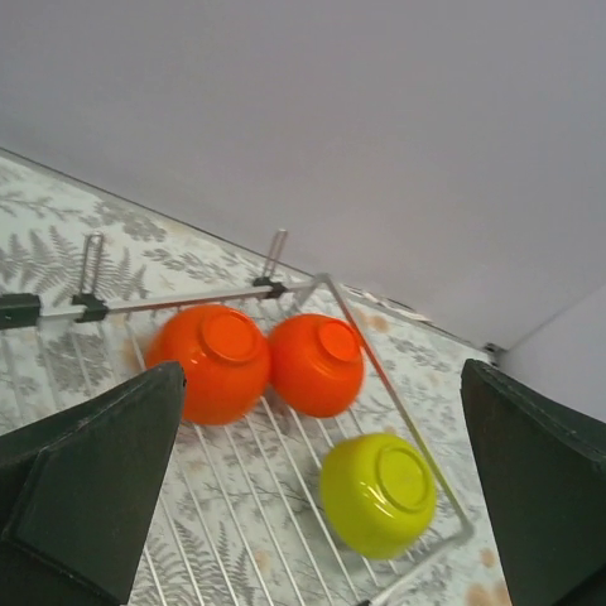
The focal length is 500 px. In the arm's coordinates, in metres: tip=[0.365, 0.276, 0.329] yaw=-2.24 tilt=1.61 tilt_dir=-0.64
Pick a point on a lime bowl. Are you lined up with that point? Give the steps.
Lime bowl: pixel (379, 494)
Spot straight below the gripper: (102, 592)
Offset right in the image: about 0.178 m
Offset up in the image: about 0.077 m
Image right, in the arm's axes = (cos(yaw), sin(yaw)) = (cos(-2.24), sin(-2.24)) = (-0.620, -0.784)
Image up, in the arm's axes = (-sin(yaw), cos(yaw)) = (0.784, -0.620)
Move = offset right * image right + offset up * image up = 0.178 * (-0.620, -0.784) + 0.077 * (0.784, -0.620) = (-0.050, -0.187) m
New position = tip + move = (0.365, 0.276) + (-0.050, -0.187) = (0.315, 0.089) m
Distance to move = sqrt((-0.050)^2 + (-0.187)^2) = 0.194 m
Lined up (within 0.02 m)? 0.194 >= 0.02, so no
